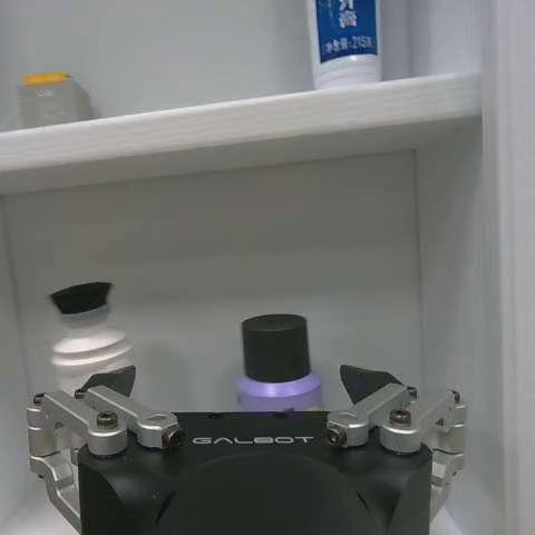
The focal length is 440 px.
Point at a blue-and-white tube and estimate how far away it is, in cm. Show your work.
Pixel: (344, 40)
Edge pixels: (312, 44), (378, 42)
Size in the image = √((378 - 312)² + (44 - 42)²) = 66 px
True size ≈ 3.2 cm
Depth = focal length · true size / size in the image = 440 · 3.2 / 66 = 21.3 cm
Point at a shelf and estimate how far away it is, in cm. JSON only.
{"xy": [192, 128], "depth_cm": 17.9}
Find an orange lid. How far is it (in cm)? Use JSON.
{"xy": [45, 78], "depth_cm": 24.3}
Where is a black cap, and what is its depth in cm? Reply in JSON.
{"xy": [276, 359], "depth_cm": 20.7}
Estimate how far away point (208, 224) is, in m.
0.28
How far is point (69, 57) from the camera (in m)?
0.27
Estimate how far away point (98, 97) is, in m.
0.28
